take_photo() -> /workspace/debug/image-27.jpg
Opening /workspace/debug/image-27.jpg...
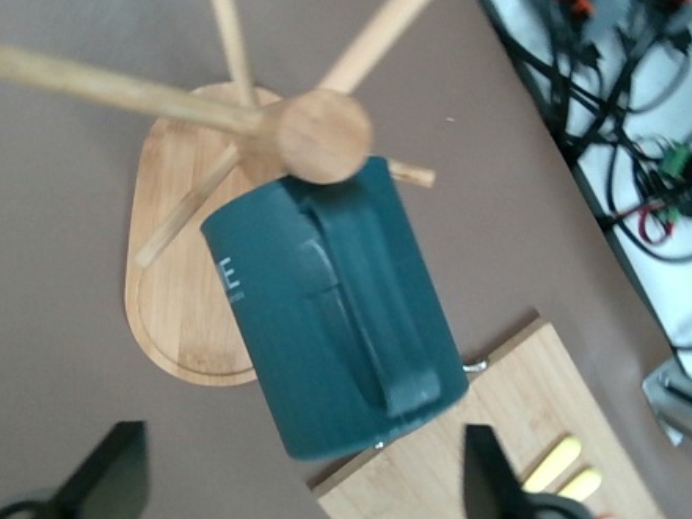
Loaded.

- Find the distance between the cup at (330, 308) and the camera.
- 20.0 cm.
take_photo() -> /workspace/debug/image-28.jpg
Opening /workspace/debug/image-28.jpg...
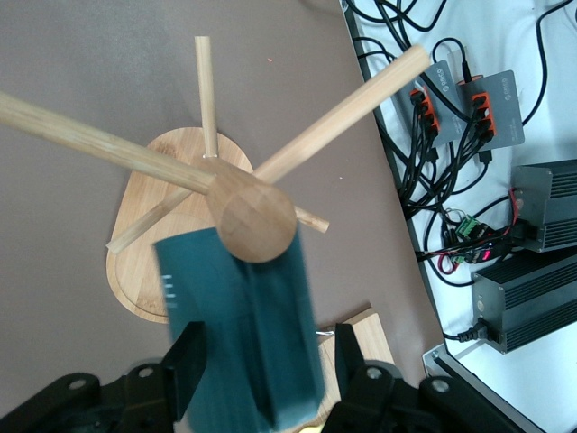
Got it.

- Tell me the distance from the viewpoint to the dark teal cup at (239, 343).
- 14.8 cm.
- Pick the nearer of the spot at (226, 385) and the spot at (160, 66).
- The spot at (226, 385).
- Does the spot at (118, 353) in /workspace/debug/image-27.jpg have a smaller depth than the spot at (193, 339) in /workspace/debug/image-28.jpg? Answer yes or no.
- No.
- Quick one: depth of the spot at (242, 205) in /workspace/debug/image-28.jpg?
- 10.2 cm.
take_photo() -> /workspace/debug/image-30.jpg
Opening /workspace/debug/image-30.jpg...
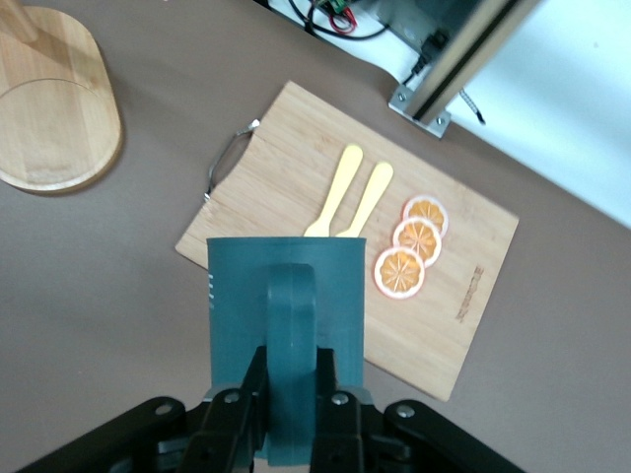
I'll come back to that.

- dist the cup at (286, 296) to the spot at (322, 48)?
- 44.5 cm.
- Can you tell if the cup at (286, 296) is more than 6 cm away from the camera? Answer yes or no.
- Yes.
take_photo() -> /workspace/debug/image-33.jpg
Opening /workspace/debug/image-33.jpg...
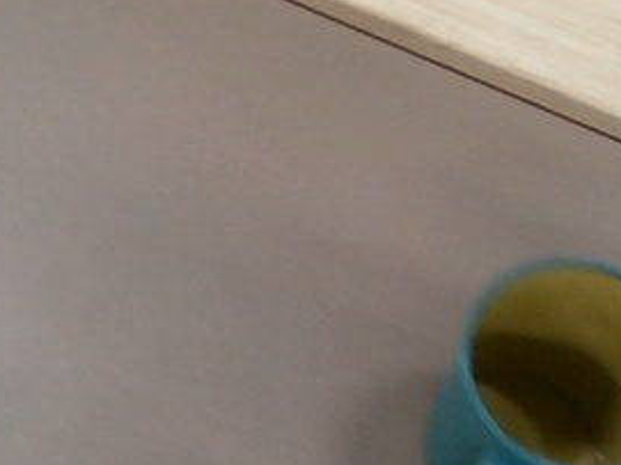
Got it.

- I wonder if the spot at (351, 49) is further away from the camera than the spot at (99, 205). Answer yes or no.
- Yes.
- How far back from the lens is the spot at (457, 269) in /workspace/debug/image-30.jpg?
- 44.1 cm.
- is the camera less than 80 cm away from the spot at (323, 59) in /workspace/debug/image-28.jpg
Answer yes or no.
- Yes.
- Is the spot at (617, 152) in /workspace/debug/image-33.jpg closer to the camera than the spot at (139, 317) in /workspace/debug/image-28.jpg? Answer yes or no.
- No.
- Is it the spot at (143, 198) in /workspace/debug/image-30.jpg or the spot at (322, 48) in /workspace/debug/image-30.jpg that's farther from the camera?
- The spot at (322, 48) in /workspace/debug/image-30.jpg.
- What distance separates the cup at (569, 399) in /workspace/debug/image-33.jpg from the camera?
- 39.3 cm.
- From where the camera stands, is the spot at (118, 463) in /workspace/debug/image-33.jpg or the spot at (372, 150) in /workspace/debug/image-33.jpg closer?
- The spot at (118, 463) in /workspace/debug/image-33.jpg.
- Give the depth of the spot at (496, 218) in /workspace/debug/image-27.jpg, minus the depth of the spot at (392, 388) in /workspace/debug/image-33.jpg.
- 9.2 cm.
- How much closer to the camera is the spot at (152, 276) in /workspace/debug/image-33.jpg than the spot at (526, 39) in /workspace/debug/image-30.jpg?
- 15.2 cm.
